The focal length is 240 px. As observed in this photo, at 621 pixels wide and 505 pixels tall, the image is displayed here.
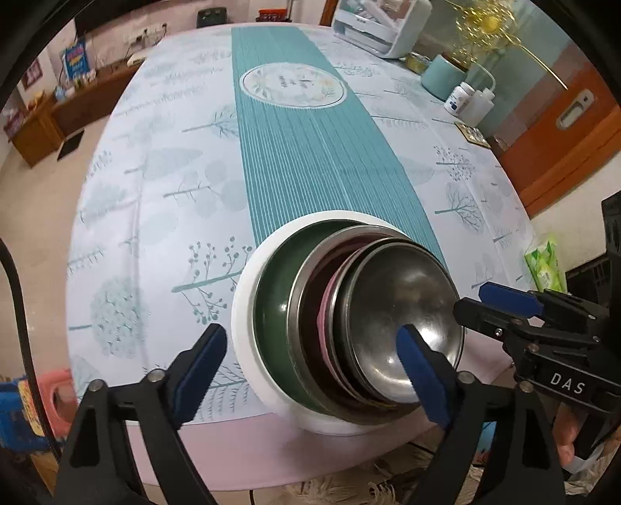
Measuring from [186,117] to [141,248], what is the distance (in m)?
0.221

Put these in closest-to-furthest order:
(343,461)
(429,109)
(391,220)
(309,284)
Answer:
(309,284), (343,461), (391,220), (429,109)

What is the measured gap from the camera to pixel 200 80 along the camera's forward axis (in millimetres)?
323

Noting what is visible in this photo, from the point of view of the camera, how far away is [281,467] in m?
0.168

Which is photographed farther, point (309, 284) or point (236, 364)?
point (236, 364)

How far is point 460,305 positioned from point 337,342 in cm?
8.5

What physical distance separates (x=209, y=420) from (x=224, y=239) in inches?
7.15

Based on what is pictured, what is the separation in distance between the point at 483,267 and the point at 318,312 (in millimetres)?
304

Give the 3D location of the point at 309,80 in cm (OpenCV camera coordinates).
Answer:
(0.0, -35.8, 36.8)

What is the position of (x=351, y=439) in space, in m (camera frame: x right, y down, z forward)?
(0.042, 0.177, 0.190)

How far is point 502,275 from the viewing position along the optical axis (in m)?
0.301

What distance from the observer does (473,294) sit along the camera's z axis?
27.5 cm

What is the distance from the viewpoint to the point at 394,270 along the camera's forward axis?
6.12 inches

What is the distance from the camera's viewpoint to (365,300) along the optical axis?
142mm

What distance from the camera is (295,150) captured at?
0.293 metres

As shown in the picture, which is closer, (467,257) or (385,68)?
(467,257)

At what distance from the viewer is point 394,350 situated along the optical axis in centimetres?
14.0
